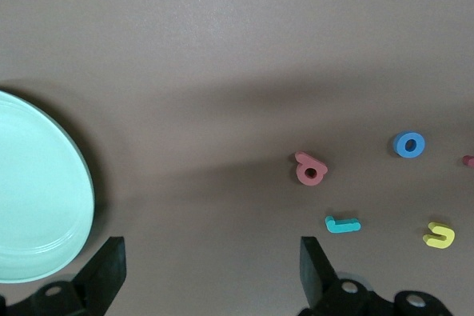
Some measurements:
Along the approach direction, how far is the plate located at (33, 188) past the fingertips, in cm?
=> Roughly 13.5 cm.
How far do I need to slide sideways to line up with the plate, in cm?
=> 18.4 cm left, more or less.
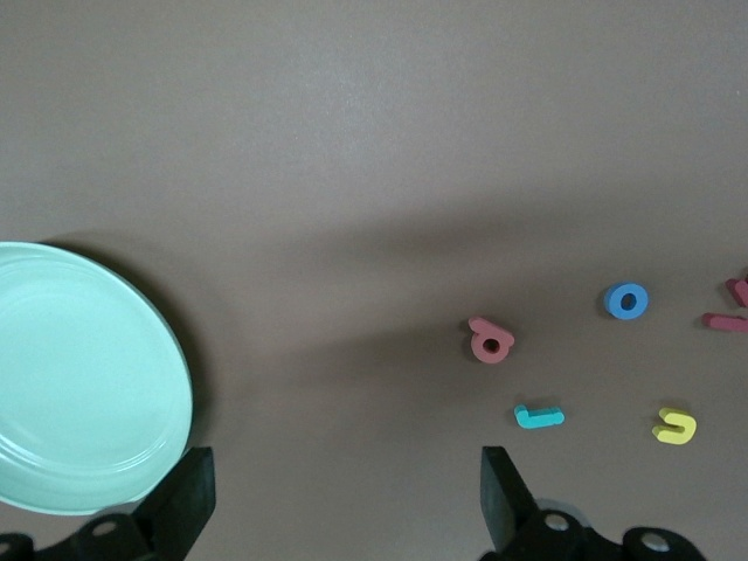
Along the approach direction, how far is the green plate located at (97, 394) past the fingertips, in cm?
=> Roughly 15.1 cm.
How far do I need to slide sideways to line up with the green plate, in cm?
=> 18.8 cm left, more or less.
